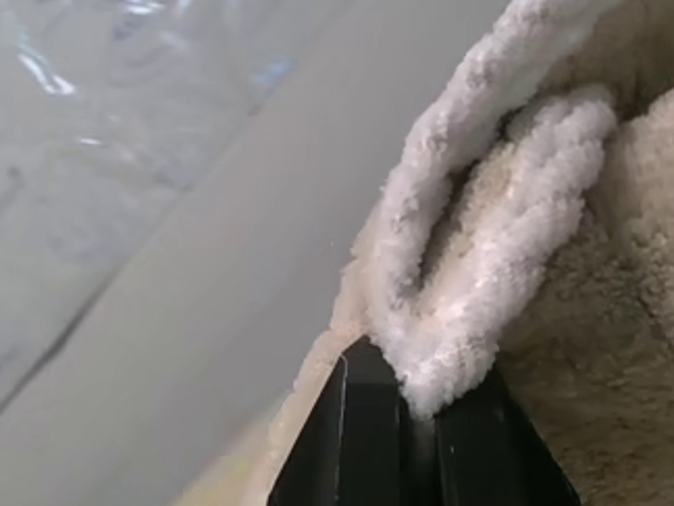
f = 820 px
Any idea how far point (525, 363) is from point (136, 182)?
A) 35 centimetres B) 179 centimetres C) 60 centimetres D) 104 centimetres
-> D) 104 centimetres
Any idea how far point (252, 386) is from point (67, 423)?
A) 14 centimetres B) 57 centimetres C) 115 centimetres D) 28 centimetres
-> D) 28 centimetres
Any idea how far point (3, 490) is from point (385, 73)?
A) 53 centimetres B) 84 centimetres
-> B) 84 centimetres
